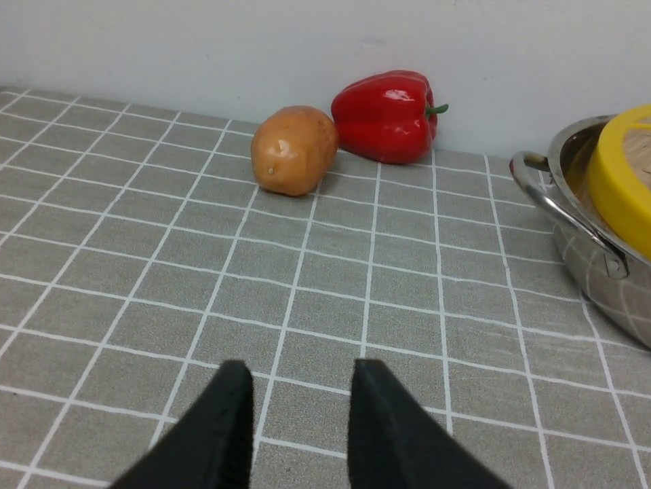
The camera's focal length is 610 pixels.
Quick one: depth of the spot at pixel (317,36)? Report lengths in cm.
49.0 cm

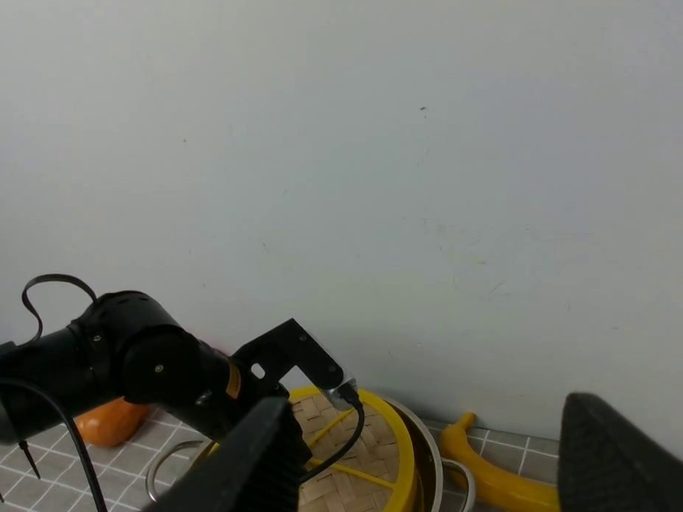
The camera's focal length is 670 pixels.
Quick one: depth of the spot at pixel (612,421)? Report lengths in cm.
9.9 cm

